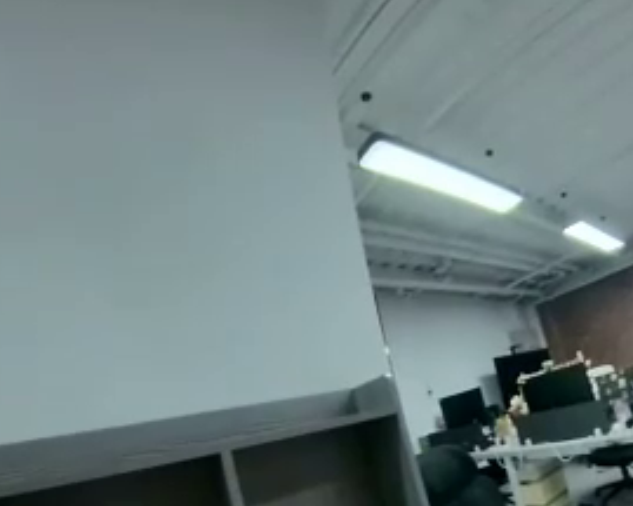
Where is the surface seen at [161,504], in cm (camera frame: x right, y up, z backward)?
(-24.5, -32.2, -43.6)

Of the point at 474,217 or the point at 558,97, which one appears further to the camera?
the point at 474,217

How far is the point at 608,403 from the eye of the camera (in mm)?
1680

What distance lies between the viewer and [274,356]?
0.617 m

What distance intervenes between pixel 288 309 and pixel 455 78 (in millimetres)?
1813

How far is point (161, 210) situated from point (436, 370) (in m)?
3.791

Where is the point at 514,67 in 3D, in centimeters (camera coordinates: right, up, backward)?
(98.6, 111.5, -180.3)

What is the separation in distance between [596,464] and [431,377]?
209.3cm

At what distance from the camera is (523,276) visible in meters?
4.083

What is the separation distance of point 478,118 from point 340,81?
2.971 feet

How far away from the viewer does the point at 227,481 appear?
370 millimetres

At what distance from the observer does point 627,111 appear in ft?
6.411

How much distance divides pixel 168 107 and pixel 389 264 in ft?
11.202

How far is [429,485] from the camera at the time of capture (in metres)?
0.883

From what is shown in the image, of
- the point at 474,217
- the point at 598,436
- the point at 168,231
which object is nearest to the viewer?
the point at 168,231

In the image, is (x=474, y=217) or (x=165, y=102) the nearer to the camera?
(x=165, y=102)

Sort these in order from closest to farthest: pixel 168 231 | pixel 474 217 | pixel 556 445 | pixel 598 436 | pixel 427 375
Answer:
pixel 168 231, pixel 598 436, pixel 556 445, pixel 474 217, pixel 427 375

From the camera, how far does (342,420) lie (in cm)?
46.4

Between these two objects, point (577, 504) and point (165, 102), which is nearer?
point (165, 102)

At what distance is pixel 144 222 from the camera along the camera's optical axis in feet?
2.128

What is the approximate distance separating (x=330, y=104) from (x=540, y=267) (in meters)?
3.964

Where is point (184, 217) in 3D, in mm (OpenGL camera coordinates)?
(-232, 67, -682)

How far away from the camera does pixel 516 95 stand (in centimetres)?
197.8
